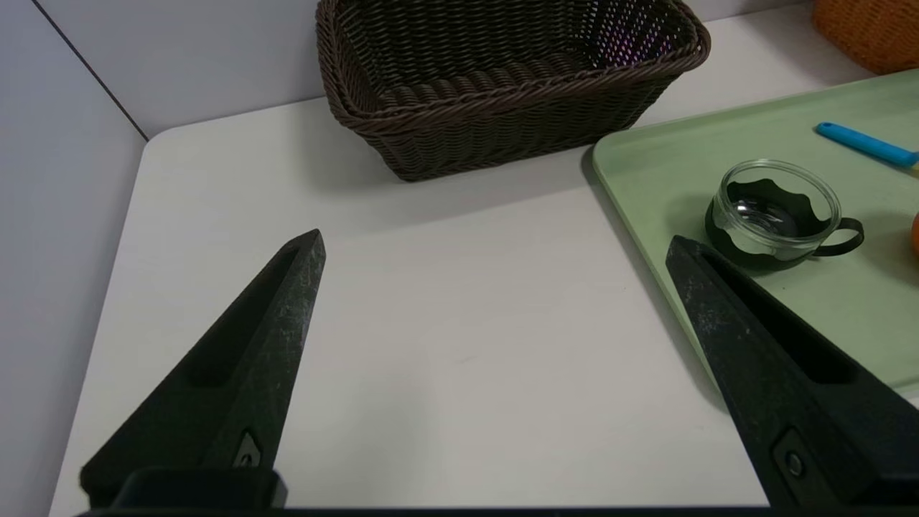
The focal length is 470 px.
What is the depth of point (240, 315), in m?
0.089
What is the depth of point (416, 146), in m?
0.368
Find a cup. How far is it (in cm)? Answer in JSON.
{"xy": [773, 216], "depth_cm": 35.0}
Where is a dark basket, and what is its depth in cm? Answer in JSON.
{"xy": [508, 99], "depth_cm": 32.4}
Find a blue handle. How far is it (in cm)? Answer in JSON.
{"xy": [853, 138], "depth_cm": 39.5}
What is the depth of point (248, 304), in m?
0.092
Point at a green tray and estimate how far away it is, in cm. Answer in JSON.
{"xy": [662, 164], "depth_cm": 40.8}
